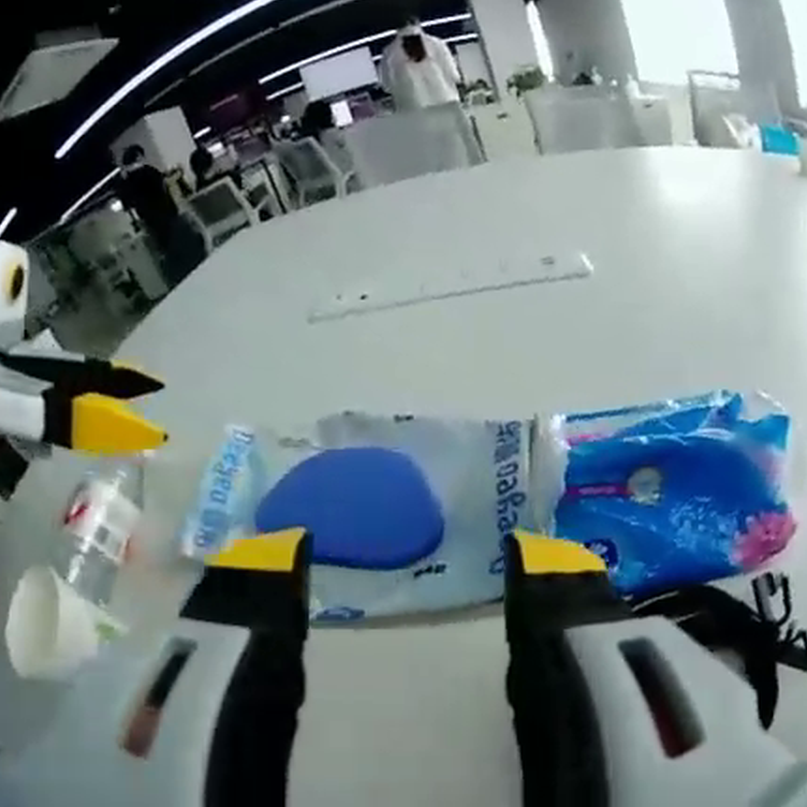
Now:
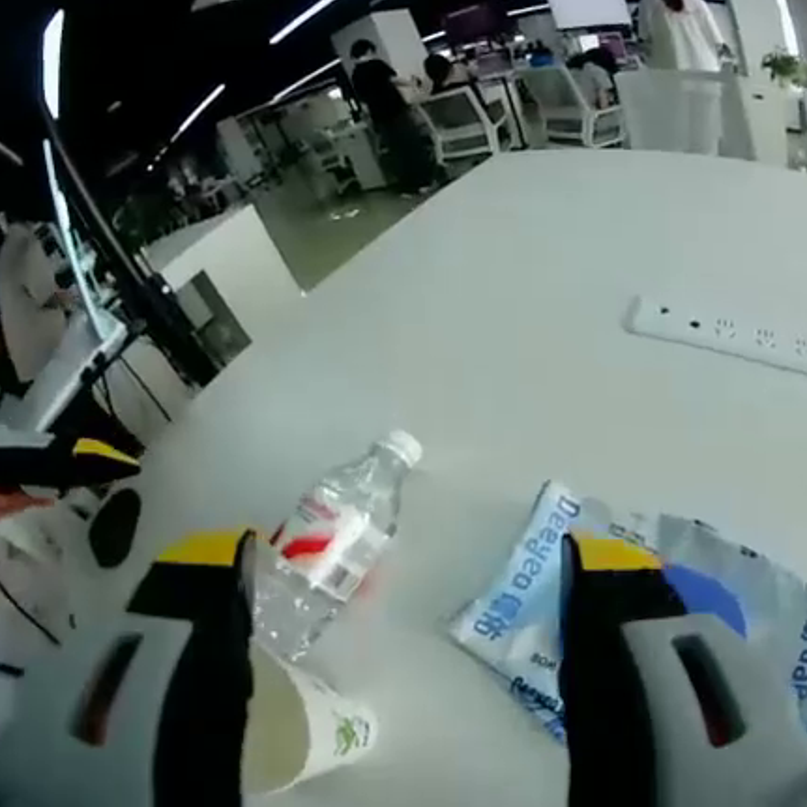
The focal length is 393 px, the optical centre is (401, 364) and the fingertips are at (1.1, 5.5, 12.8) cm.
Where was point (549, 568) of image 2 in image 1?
[241, 482]
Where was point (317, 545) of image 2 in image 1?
[81, 510]
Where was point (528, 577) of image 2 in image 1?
[223, 492]
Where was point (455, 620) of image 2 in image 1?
[181, 541]
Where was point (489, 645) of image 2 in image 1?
[207, 550]
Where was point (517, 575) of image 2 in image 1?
[212, 492]
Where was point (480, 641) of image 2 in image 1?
[203, 551]
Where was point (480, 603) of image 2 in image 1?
[192, 522]
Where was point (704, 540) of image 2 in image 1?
[359, 423]
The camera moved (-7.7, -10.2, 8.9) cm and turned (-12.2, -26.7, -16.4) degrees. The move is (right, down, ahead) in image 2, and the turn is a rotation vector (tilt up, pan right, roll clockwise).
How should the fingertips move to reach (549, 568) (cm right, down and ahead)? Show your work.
In image 1: (241, 482)
Lens distortion: too large to triangulate
Depth by eye: about 17.9 cm
Right of the camera: about 7.9 cm
Down from the camera: about 10.9 cm
From the fingertips = (right, down, depth) - fingertips = (7.9, 10.9, 17.9) - (1.1, 5.5, 12.8) = (6.8, 5.4, 5.1) cm
Would the fingertips close on that exact spot? no
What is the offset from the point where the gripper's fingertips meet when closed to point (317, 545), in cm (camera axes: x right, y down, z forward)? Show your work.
In image 1: (81, 510)
Lens distortion: large, but it mostly cancels out here
Corrected for the turn = (81, 510) rotated by (12.2, 26.7, 16.4) degrees = (308, 350)
Parallax in y = 350 - 545 = -195 px
Pixels from centre = 350 - 364 = -14 px
Depth = (focal length * move down - pixels from centre * move ahead) / parallax = (393 * (-10.2) - (-14) * 8.9) / (-195) = (-4008.6 - (-124.6)) / (-195) = -3884 / (-195) = 19.9 cm
Right of the camera: about -4.7 cm
Down from the camera: about 10.1 cm
From the fingertips = (right, down, depth) - fingertips = (-4.7, 10.1, 19.9) - (1.1, 5.5, 12.8) = (-5.8, 4.6, 7.1) cm
Would the fingertips close on that exact spot? no
